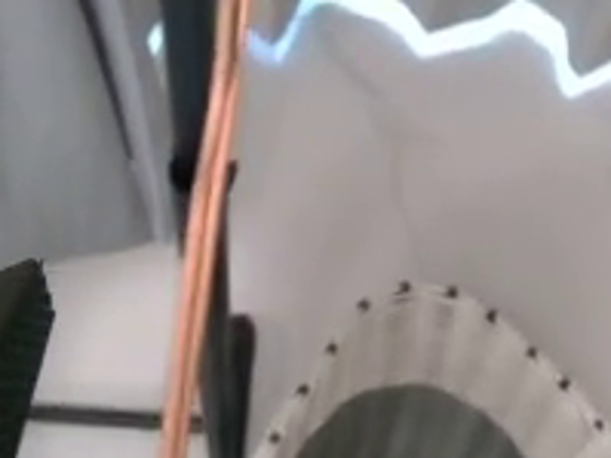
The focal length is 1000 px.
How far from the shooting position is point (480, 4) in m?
1.333

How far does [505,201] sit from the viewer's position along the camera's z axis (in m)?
1.298

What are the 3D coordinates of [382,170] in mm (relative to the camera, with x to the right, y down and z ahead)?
(100, -74, 1299)

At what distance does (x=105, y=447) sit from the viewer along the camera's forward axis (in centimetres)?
112.2

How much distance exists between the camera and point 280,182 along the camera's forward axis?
50.41 inches

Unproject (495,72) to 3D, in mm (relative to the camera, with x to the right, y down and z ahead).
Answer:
(261, -213, 1373)

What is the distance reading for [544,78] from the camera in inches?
54.25

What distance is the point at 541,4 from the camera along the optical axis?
4.448ft

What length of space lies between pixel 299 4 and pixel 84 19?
76.8 centimetres

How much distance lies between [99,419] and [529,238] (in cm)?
58.3

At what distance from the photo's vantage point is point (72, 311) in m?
1.183

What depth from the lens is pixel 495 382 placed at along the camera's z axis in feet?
2.620

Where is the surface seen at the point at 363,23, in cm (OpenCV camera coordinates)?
(8.1, -27.8, 138.2)

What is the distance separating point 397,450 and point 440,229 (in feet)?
1.263

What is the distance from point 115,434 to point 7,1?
67.7cm

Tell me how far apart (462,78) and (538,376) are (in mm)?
697

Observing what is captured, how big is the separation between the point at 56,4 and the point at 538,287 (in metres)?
0.823

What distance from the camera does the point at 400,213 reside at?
127.8cm
